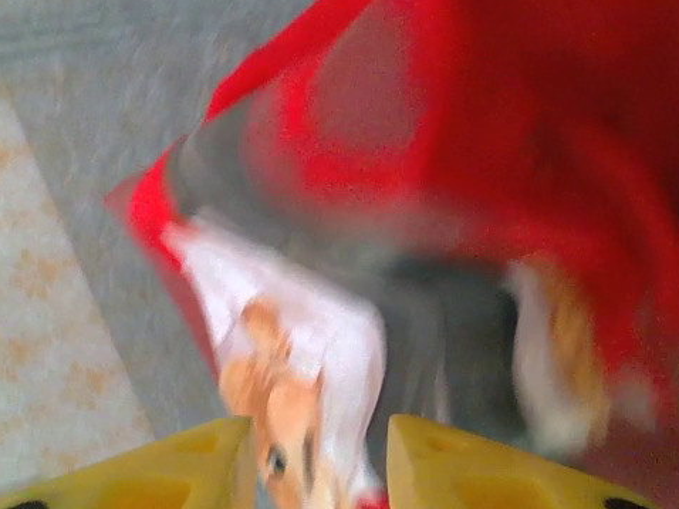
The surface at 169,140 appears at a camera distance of 286 millimeters.
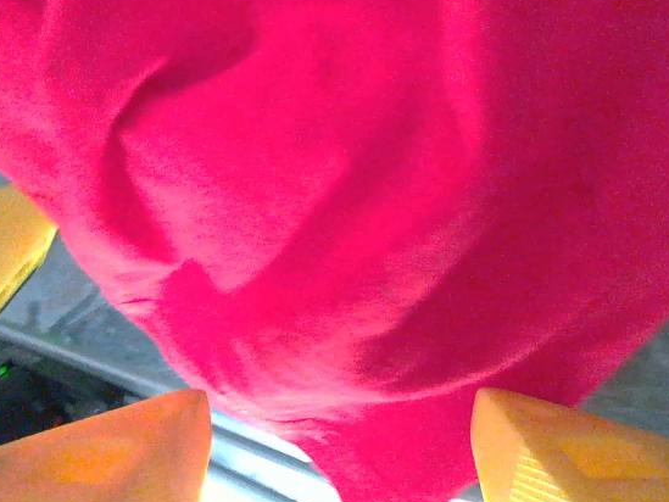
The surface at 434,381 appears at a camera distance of 97 millimeters.
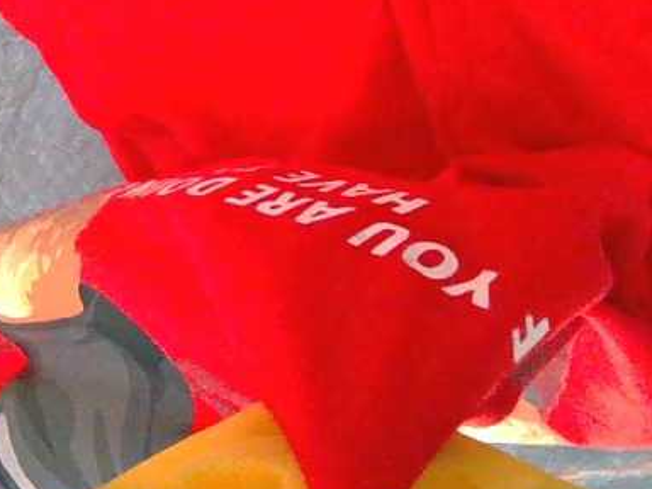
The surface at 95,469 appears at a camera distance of 126 millimeters.
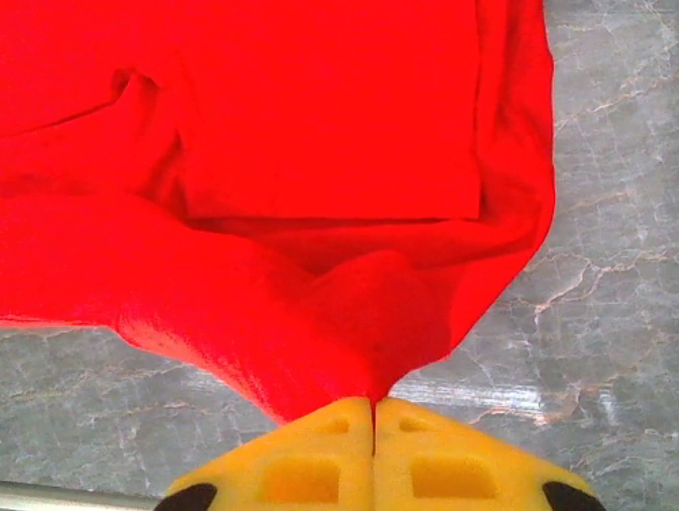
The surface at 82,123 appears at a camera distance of 331 millimeters.
